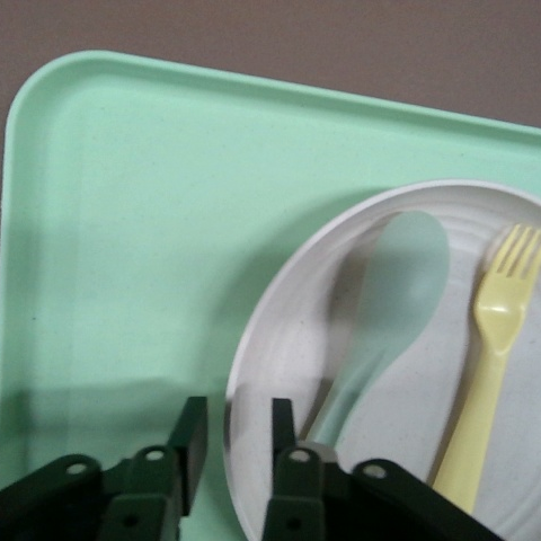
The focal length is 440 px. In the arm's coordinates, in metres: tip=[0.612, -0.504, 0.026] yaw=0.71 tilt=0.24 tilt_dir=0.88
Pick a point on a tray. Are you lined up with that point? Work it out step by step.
Tray: pixel (166, 183)
Where the gripper would land: (238, 440)
Gap right in the picture: about -0.023 m
Gap up in the picture: about 0.099 m
Picture right, in the arm's axes = (cos(yaw), sin(yaw)) = (cos(0.71), sin(0.71)) = (0.758, 0.652)
Picture up, in the arm's axes = (-sin(yaw), cos(yaw)) = (-0.652, 0.758)
Move = gap right * picture right + gap up * picture up = -0.023 * (0.758, 0.652) + 0.099 * (-0.652, 0.758) = (-0.082, 0.060) m
Goal = tip + move = (0.612, -0.504) + (-0.082, 0.060) = (0.530, -0.444) m
Length of the move = sqrt((-0.082)^2 + 0.060^2) = 0.102 m
Lined up (within 0.02 m)? 0.102 >= 0.02, so no
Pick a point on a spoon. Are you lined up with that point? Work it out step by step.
Spoon: pixel (406, 271)
Where the gripper would land: (238, 440)
Gap right in the picture: about 0.067 m
Gap up in the picture: about 0.062 m
Picture right, in the arm's axes = (cos(yaw), sin(yaw)) = (cos(0.71), sin(0.71)) = (0.758, 0.652)
Picture up, in the arm's axes = (-sin(yaw), cos(yaw)) = (-0.652, 0.758)
Move = gap right * picture right + gap up * picture up = 0.067 * (0.758, 0.652) + 0.062 * (-0.652, 0.758) = (0.010, 0.091) m
Goal = tip + move = (0.612, -0.504) + (0.010, 0.091) = (0.622, -0.413) m
Length of the move = sqrt(0.010^2 + 0.091^2) = 0.092 m
Lined up (within 0.02 m)? 0.092 >= 0.02, so no
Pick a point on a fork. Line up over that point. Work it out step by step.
Fork: pixel (508, 281)
Where the gripper would land: (238, 440)
Gap right in the picture: about 0.126 m
Gap up in the picture: about 0.055 m
Picture right, in the arm's axes = (cos(yaw), sin(yaw)) = (cos(0.71), sin(0.71)) = (0.758, 0.652)
Picture up, in the arm's axes = (-sin(yaw), cos(yaw)) = (-0.652, 0.758)
Move = gap right * picture right + gap up * picture up = 0.126 * (0.758, 0.652) + 0.055 * (-0.652, 0.758) = (0.060, 0.124) m
Goal = tip + move = (0.612, -0.504) + (0.060, 0.124) = (0.672, -0.380) m
Length of the move = sqrt(0.060^2 + 0.124^2) = 0.138 m
Already lined up (within 0.02 m)? 0.138 >= 0.02, so no
